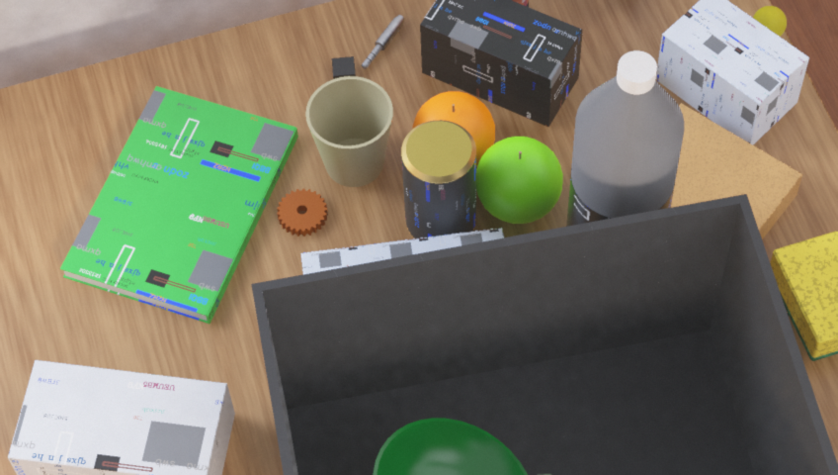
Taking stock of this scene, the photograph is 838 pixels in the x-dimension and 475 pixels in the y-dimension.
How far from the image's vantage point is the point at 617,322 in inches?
62.75

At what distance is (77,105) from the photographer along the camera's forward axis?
1.789 metres

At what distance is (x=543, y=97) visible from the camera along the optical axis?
5.655 ft

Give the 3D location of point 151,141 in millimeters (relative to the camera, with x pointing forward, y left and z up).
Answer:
(1746, 255, 92)

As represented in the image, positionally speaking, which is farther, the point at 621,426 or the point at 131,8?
the point at 131,8

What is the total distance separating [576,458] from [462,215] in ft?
0.796

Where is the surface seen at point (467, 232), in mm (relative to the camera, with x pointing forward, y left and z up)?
(1688, -45, 5)

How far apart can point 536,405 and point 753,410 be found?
0.193 meters

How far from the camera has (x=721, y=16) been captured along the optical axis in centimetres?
173.0

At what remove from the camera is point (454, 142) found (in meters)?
1.610

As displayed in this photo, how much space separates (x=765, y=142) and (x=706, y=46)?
0.112m

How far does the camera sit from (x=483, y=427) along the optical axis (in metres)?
1.601

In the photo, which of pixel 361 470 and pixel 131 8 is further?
pixel 131 8

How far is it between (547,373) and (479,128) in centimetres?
23.7

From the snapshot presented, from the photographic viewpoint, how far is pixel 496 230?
1662 millimetres

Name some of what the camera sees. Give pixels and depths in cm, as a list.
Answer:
- cup (351,124): 174.0 cm
- ball (772,19): 178.0 cm

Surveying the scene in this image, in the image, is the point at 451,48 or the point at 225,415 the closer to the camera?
the point at 225,415

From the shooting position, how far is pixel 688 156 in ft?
5.564
